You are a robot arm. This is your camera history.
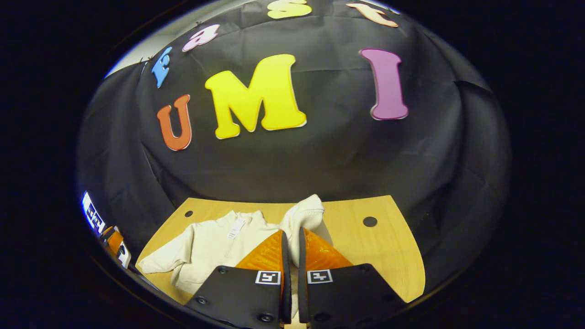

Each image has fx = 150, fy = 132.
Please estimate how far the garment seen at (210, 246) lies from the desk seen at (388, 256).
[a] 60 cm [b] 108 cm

[a]

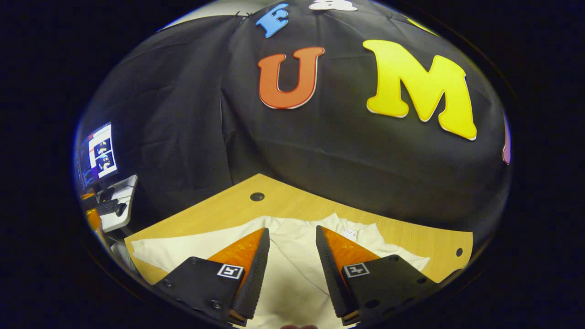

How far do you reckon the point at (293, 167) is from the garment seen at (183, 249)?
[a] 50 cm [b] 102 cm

[a]

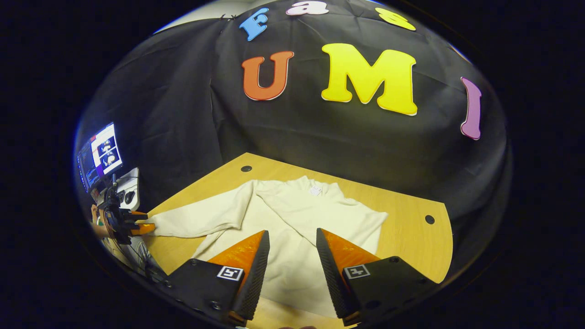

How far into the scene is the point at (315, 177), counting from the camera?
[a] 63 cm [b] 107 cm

[a]

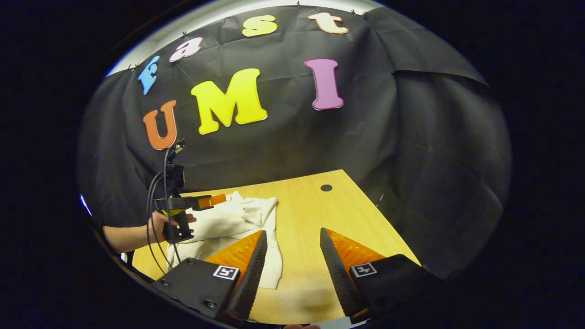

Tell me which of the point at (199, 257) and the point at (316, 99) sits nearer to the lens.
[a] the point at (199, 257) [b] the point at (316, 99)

[a]

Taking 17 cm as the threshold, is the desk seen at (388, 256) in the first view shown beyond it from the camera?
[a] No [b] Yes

[b]

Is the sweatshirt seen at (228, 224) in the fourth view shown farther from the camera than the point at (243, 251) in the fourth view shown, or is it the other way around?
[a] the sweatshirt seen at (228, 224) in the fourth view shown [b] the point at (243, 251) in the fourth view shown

[a]

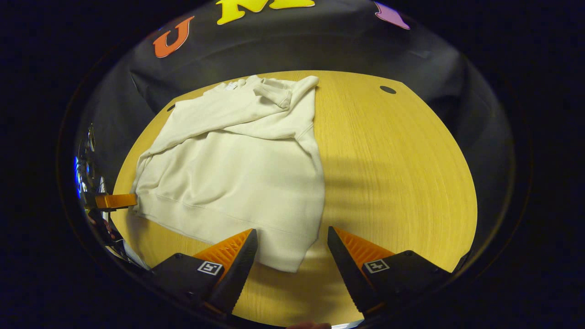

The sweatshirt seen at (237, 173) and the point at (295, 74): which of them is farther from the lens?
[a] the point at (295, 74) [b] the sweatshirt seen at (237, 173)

[a]

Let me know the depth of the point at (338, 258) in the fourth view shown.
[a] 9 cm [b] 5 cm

[a]

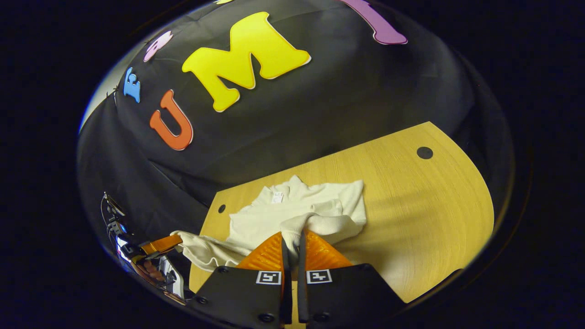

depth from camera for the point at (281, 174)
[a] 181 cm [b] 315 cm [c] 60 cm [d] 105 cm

[c]

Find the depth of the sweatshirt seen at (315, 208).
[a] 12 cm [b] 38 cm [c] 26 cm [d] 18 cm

[b]

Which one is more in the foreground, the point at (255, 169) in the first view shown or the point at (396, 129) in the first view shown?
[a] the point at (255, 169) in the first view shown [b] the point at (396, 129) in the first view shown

[b]

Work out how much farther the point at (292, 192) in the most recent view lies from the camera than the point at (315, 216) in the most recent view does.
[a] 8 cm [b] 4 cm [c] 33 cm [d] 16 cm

[c]

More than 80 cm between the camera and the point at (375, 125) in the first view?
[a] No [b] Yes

[a]

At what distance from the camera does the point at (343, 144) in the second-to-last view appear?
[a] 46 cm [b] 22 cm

[b]

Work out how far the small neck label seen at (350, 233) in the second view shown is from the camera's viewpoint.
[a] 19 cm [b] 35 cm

[b]

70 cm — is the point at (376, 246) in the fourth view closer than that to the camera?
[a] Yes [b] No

[a]

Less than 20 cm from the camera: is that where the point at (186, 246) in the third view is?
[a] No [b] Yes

[a]

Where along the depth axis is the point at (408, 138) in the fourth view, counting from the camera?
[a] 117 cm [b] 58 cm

[b]

